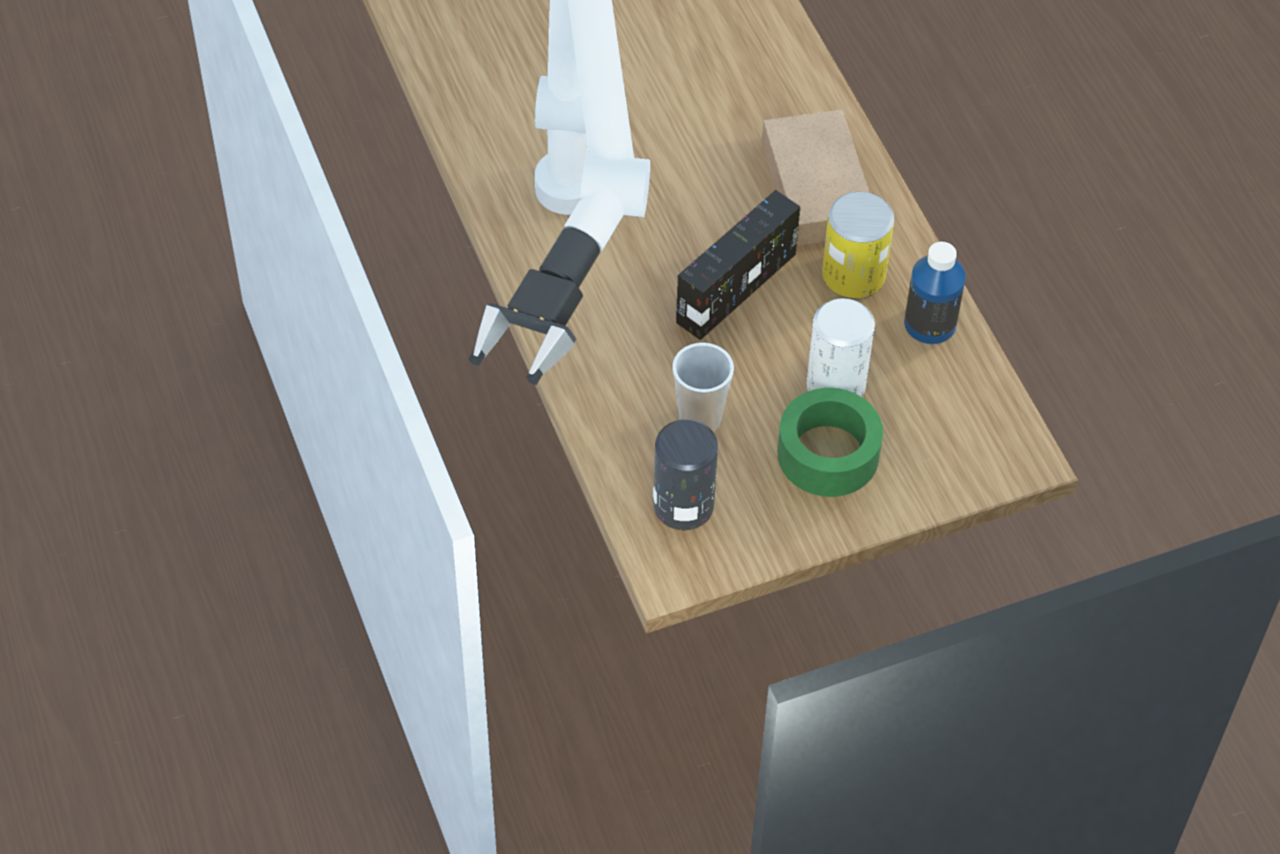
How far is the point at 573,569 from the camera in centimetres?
353.6

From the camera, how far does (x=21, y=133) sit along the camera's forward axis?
3.981 metres

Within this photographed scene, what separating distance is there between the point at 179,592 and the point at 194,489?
16.9 centimetres

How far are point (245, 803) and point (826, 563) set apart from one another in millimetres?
969

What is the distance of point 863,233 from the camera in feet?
9.437

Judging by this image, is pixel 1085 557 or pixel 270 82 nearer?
pixel 270 82

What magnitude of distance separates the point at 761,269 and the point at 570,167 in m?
0.253

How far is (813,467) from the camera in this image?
2.768 m

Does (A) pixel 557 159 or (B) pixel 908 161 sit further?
(B) pixel 908 161

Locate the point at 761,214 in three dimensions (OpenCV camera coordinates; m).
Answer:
(0.138, -0.241, 2.918)

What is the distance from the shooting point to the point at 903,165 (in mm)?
3968

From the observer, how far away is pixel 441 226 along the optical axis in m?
3.885

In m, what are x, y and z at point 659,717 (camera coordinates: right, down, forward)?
(0.026, 0.384, 3.405)

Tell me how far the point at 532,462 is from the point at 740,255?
2.744 feet

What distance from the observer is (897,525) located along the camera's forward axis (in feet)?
9.132

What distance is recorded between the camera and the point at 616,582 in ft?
11.566

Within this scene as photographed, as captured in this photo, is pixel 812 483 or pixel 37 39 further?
pixel 37 39

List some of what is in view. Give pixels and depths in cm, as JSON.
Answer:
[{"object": "can", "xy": [857, 244], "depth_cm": 287.9}]
